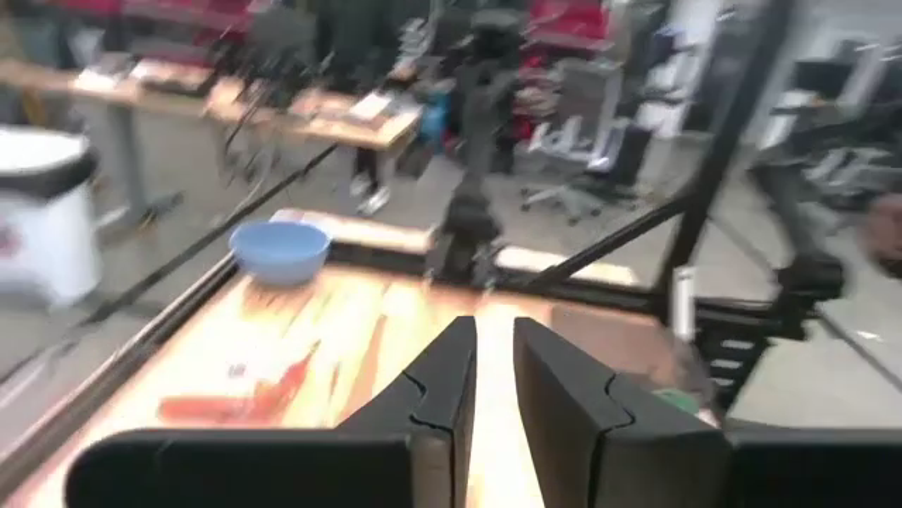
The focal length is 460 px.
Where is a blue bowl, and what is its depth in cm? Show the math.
Location: (276, 261)
Opposite edges: (234, 254), (326, 254)
Size in pixels = 326 - 234 = 92 px
Actual size ≈ 12.9 cm
Depth = focal length * actual size / size in pixels = 460 * 12.9 / 92 = 64.5 cm
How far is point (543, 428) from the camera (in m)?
0.083
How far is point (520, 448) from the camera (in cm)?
50.9
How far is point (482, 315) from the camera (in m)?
0.728
